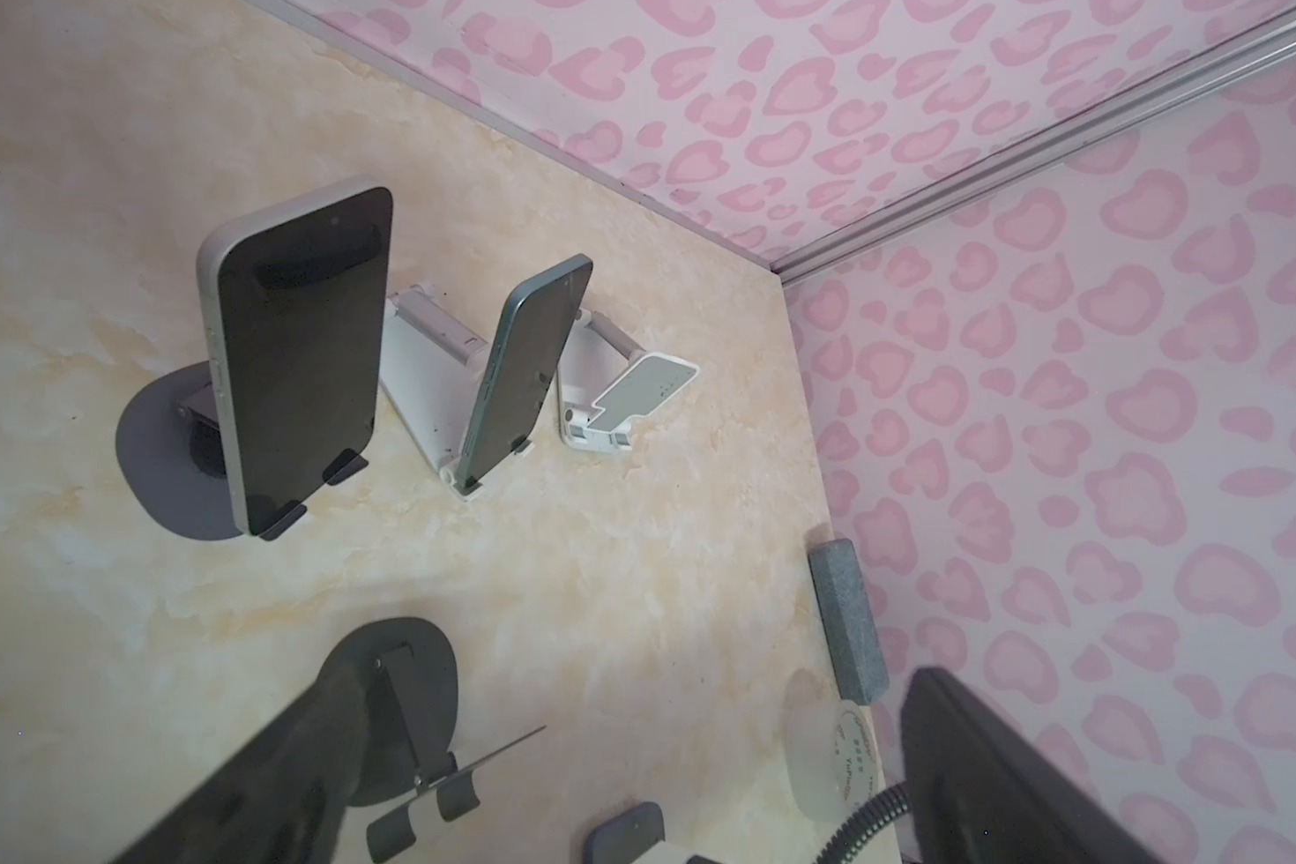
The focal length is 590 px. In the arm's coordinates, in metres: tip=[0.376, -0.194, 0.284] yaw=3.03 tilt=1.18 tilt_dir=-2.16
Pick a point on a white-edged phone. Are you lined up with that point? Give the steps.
White-edged phone: at (302, 374)
Spot straight below the gripper: (171, 701)
Offset right in the image ≈ -0.016 m, after correcting for the viewing angle (in raw pixels, the point is right of the landing spot)
Offset up in the image ≈ 0.102 m
Image right, in the arm's axes = (cos(yaw), sin(yaw)) = (cos(3.03), sin(3.03)) = (-0.994, 0.111)
Image up, in the arm's axes = (-sin(yaw), cos(yaw)) = (-0.111, -0.994)
Move = offset right × image right + offset up × image up = -0.016 × (-0.994, 0.111) + 0.102 × (-0.111, -0.994) = (0.005, -0.103) m
Goal = tip + move = (0.376, -0.194) + (0.005, -0.103) = (0.381, -0.297) m
Distance to move = √(0.005² + (-0.103)²) = 0.103 m
Lined up (within 0.02 m)? 0.103 ≥ 0.02, so no
